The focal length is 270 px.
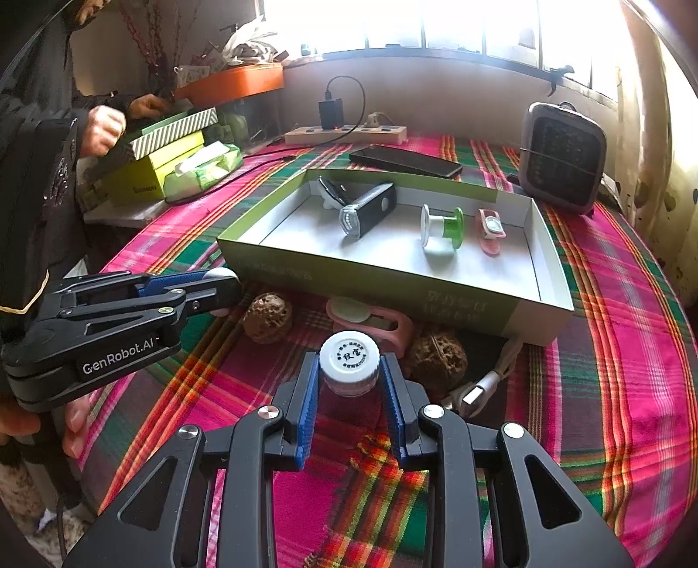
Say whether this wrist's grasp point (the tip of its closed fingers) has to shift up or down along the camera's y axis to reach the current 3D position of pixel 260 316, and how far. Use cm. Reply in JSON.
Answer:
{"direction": "up", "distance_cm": 2.3}

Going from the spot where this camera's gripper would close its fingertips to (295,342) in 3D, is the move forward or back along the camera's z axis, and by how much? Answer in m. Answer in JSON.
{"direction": "forward", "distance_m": 0.030}

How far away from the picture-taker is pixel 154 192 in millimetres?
389

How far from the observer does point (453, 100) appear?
1.489 ft

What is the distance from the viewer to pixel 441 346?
0.395ft

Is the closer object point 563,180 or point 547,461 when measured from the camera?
point 547,461

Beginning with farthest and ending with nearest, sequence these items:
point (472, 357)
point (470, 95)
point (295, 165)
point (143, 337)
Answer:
point (470, 95) → point (295, 165) → point (472, 357) → point (143, 337)

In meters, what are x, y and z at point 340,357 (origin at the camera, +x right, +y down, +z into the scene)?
(-0.003, 0.028, 0.114)

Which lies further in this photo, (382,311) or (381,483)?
(382,311)

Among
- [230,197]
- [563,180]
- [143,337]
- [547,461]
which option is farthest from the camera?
[230,197]

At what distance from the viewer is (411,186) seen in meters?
0.243

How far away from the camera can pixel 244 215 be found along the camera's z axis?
20.2 cm

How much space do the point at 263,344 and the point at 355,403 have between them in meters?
0.068

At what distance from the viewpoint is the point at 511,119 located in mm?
420

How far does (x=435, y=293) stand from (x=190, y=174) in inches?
15.53

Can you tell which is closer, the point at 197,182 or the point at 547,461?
the point at 547,461

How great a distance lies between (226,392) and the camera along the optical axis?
0.448 ft

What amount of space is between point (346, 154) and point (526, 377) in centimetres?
41.0

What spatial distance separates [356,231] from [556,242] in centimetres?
20.6

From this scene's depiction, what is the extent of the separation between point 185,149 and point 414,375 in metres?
0.551

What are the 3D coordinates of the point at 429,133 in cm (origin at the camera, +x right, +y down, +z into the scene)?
(19.0, -36.2, 51.5)

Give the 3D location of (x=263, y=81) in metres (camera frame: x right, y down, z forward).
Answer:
(-0.194, -0.489, 0.459)

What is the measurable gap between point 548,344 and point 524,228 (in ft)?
0.454

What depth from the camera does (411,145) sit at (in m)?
0.440

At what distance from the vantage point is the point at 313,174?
27.4cm

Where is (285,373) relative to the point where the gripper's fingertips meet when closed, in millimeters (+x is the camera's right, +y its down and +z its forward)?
(-36, 9, 15)

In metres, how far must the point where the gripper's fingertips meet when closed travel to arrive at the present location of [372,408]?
0.025
